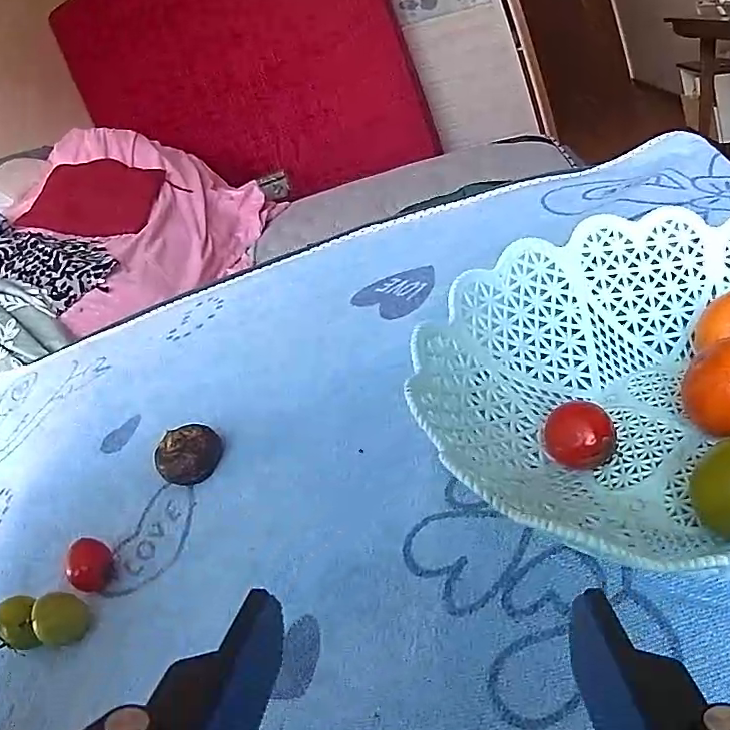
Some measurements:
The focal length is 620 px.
<question>Direction in the image for moving the red tomato at 579,434 to the pale green lattice basket at 629,273? Answer up or down.</question>
<answer>Up</answer>
<question>Can you tell me if the red tomato at 579,434 is narrow enough for a gripper that opens to 0.01 meters? Write 1 for yes and 0 for no.</question>
<answer>0</answer>
